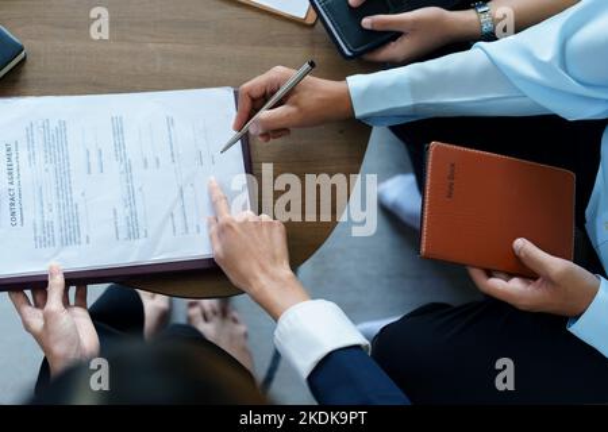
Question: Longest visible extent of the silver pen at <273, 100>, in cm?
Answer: Approximately 14.7 centimetres.

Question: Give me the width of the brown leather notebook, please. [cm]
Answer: 13.2 centimetres wide.

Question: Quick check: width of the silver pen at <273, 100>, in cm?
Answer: I'd estimate 0.9 centimetres.

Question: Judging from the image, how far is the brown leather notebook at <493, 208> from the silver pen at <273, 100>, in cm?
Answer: approx 28.5 centimetres

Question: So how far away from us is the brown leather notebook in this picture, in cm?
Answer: 112.9 centimetres from the camera.

